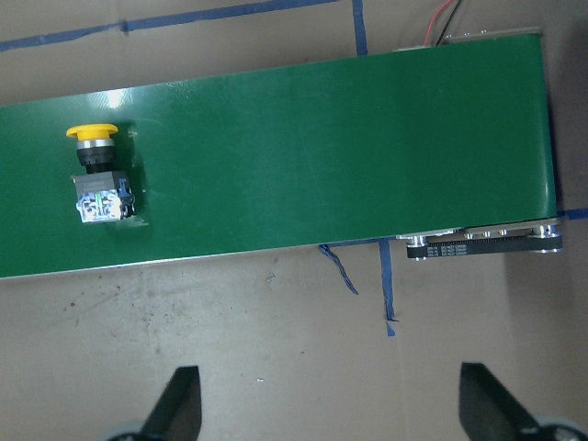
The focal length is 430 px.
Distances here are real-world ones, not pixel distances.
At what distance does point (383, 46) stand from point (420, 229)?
0.191 meters

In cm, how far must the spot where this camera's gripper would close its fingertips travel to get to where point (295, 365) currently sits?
29.8

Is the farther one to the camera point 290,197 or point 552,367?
point 552,367

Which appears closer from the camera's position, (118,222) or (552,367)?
(118,222)

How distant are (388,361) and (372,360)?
16 millimetres

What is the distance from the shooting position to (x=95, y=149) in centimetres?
35.2

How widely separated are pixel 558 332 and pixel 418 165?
0.238 metres

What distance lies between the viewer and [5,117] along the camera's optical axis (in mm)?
373

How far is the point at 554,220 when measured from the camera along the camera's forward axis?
13.71 inches

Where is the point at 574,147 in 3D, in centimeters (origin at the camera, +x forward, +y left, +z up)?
(41.6, -27.3, 7.1)

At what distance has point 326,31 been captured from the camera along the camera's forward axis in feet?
1.386

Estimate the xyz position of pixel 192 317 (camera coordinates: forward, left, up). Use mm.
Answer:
(446, 108, -101)

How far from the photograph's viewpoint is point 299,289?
0.439 m

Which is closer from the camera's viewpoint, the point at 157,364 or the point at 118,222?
the point at 118,222

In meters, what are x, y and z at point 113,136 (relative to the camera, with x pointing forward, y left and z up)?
(0.369, 0.158, 0.073)

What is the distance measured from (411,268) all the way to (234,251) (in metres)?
0.183

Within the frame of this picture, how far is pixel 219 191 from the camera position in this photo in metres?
0.365

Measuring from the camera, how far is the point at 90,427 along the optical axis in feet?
1.499

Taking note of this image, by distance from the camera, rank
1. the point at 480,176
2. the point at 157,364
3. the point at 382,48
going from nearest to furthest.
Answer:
the point at 480,176, the point at 382,48, the point at 157,364

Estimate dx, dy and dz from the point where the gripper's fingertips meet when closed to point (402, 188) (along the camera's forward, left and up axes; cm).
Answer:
(19.5, -7.7, 8.4)

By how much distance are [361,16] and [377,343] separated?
327mm

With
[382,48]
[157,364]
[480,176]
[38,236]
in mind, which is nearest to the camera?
[480,176]

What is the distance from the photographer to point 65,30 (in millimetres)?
436

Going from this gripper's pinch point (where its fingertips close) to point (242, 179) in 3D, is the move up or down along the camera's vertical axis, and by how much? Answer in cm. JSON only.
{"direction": "up", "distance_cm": 9.2}

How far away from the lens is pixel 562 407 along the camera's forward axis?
0.431 m

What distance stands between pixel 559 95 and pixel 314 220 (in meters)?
0.275

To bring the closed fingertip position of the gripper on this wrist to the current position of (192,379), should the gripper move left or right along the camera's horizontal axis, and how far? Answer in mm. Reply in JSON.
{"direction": "left", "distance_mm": 44}
